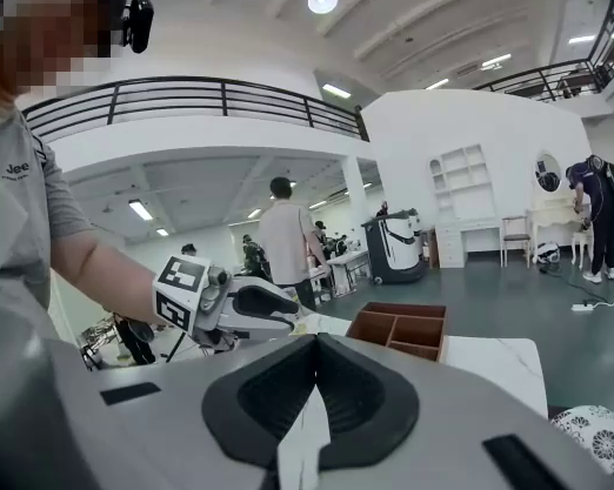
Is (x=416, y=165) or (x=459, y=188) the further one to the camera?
(x=416, y=165)

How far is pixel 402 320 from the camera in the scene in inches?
11.63

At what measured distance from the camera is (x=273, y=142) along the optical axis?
2.274m

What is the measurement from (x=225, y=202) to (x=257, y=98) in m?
2.872

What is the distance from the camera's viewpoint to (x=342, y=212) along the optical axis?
6.521 m

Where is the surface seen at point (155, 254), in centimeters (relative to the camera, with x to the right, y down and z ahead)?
(-496.0, 29.0, 490.4)

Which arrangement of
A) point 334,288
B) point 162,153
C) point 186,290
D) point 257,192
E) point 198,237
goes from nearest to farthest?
point 186,290 → point 162,153 → point 334,288 → point 257,192 → point 198,237

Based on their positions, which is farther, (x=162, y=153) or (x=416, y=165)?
(x=416, y=165)

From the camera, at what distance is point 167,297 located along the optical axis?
176 millimetres

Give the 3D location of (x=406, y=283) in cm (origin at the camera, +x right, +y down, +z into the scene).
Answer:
(146.7, 57.7, 237.1)

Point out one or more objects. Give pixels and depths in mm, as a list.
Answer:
- box (402,330): 297 mm

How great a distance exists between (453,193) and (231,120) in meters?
3.560

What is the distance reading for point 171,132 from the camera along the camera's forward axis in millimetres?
1575

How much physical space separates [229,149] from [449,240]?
3.425 m

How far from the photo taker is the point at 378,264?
2.607 m

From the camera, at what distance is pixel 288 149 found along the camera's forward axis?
2.458m

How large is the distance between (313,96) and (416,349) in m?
4.341

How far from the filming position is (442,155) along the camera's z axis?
2349 millimetres
